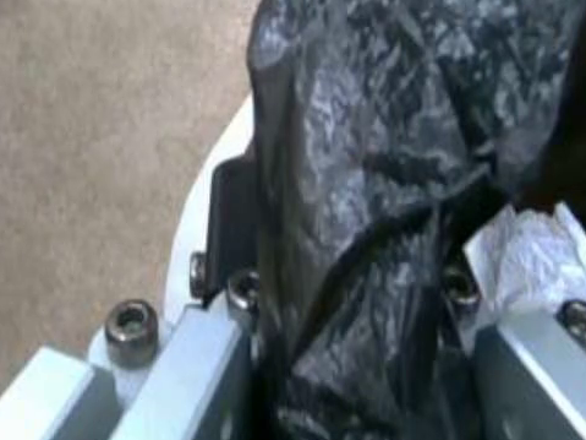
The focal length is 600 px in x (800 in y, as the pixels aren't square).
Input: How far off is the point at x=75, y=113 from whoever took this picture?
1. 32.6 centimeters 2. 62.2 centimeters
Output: 2.
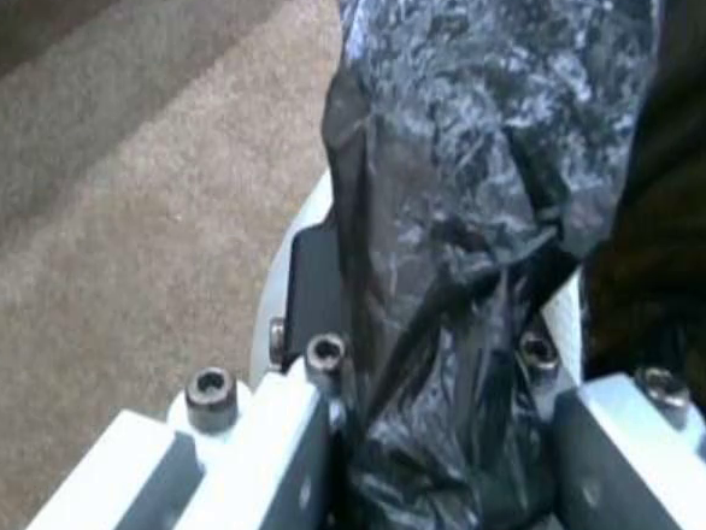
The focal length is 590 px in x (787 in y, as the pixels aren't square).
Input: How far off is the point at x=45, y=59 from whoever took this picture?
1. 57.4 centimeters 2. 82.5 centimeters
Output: 1.
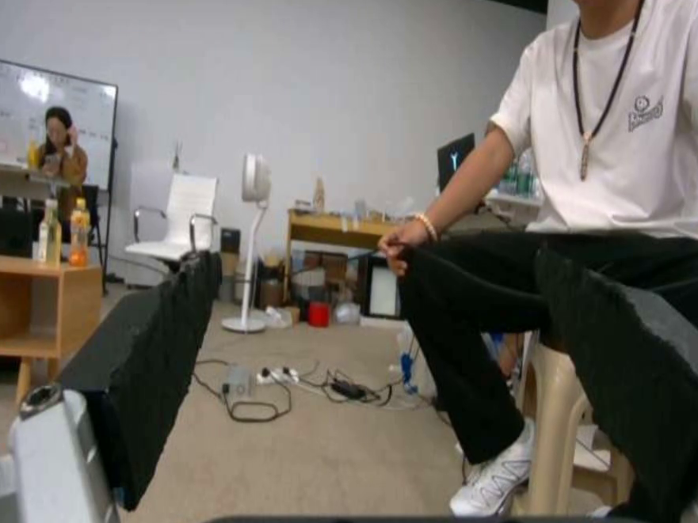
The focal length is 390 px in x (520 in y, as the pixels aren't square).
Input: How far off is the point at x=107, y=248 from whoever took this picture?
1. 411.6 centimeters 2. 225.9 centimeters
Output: 1.
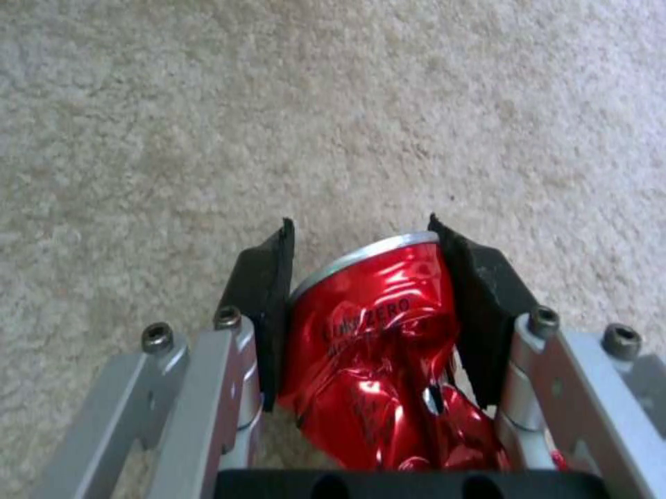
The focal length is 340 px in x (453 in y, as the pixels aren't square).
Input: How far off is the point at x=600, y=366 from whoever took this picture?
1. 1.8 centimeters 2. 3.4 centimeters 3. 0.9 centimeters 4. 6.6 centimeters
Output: 4.
